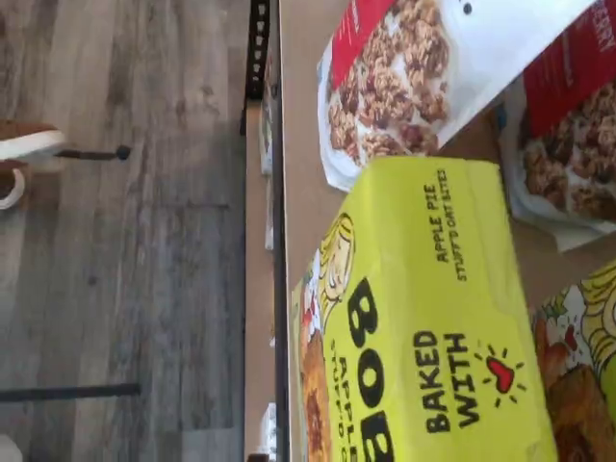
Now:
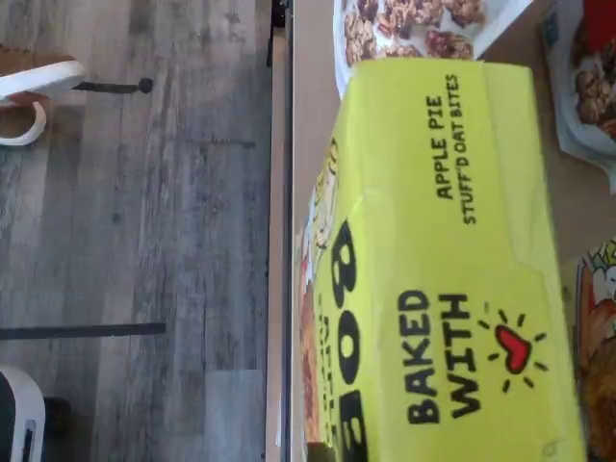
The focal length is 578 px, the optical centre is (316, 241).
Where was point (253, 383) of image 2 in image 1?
[230, 442]
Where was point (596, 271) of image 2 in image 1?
[548, 320]
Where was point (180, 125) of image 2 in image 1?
[157, 190]
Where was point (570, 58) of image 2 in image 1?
[518, 141]
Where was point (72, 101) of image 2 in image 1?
[49, 168]
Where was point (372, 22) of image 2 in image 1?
[353, 114]
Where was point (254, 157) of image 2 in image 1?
[228, 219]
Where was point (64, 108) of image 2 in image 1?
[42, 174]
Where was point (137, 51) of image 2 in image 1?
[115, 120]
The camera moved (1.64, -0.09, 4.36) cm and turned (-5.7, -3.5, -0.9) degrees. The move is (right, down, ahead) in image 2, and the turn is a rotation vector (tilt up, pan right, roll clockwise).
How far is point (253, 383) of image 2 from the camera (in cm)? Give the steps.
Same point in image 1: (230, 442)
Lens distortion: small
Corrected for the turn = (230, 442) rotated by (5.7, 3.5, 0.9) degrees = (265, 377)
Disparity in x = 265 − 253 = 12 px
Pixels from centre = 265 − 316 = -51 px
Depth = (focal length × move right − pixels from centre × move ahead) ÷ disparity = (578 × 1.64 − (-51) × 4.36) ÷ 12 = (947.92 − (-222.36)) ÷ 12 = 1170.28 ÷ 12 = 97.5 cm
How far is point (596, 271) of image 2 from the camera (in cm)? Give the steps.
Same point in image 1: (548, 320)
Lens distortion: small
Corrected for the turn = (548, 320) rotated by (5.7, 3.5, 0.9) degrees = (587, 267)
Disparity in x = 587 − 596 = -9 px, too small to triangulate
Depth by eye ≈ 25.6 cm
